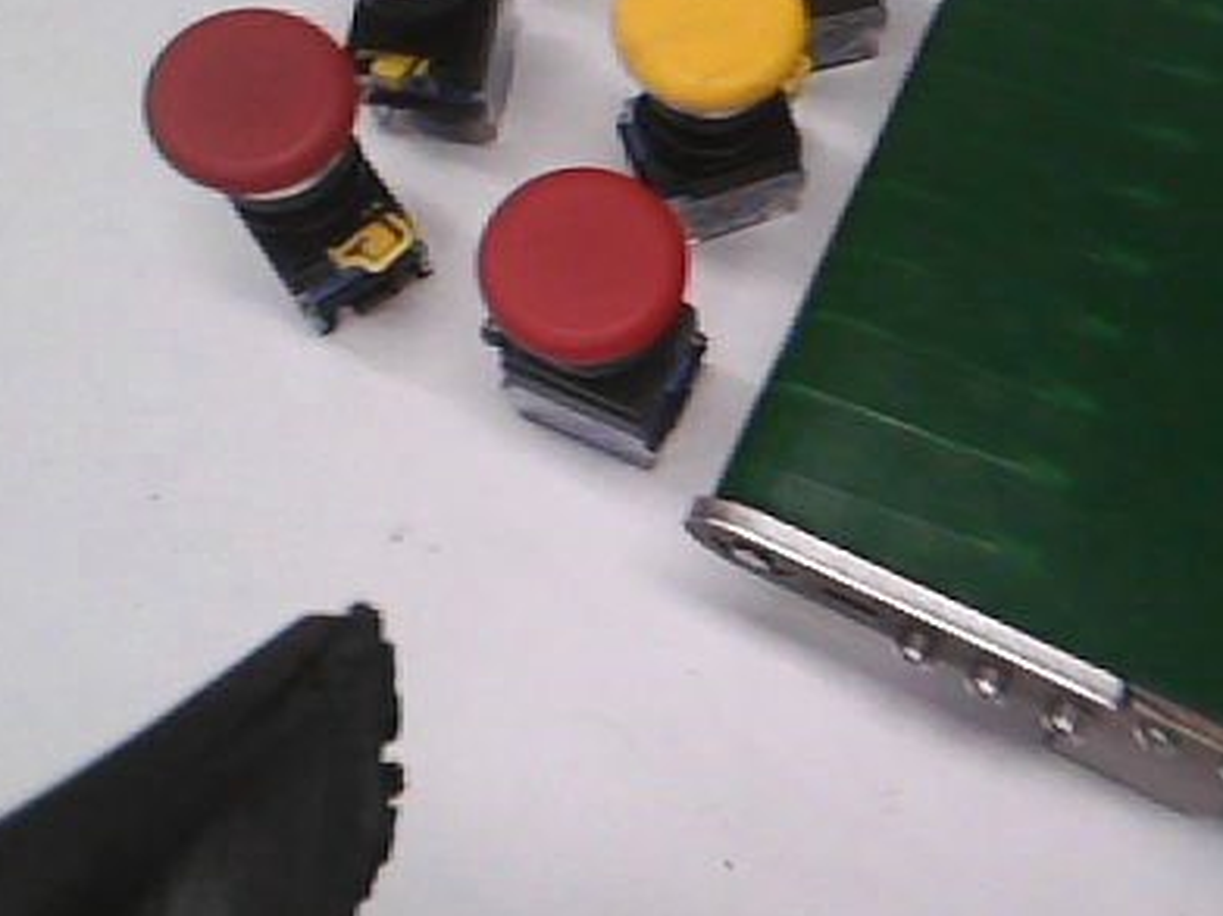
Side to side, the width of the red button at (254, 85) is about 0.037 metres.
